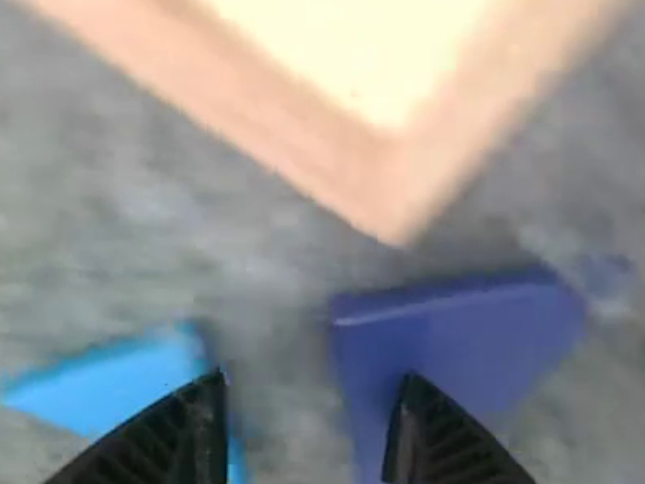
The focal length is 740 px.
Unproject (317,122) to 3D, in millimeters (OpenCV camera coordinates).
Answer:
(-1, -17, 105)

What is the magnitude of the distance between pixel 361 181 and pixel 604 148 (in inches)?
1.50

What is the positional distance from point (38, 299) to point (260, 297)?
3.7cm

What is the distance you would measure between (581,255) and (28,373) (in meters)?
0.095

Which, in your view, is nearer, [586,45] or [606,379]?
[586,45]

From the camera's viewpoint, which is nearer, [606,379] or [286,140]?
[286,140]

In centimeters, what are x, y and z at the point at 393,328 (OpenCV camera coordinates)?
(1.1, 1.4, 11.8)

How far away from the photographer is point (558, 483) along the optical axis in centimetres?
14.1

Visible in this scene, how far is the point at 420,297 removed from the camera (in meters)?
0.119

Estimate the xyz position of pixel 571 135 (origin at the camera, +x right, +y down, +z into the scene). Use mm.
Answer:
(37, -16, 115)

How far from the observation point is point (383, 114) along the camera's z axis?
107 mm

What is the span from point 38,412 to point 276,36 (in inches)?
2.88

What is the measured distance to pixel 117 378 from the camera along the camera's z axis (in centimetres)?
12.0

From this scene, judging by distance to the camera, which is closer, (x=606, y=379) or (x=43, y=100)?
(x=43, y=100)

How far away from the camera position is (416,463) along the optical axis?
10.6cm

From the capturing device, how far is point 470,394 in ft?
0.408

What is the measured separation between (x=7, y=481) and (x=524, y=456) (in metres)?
0.097

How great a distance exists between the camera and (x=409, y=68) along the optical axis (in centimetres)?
10.5

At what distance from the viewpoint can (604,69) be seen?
0.366 ft

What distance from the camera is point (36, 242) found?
0.118 m

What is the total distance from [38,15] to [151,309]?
0.160 ft
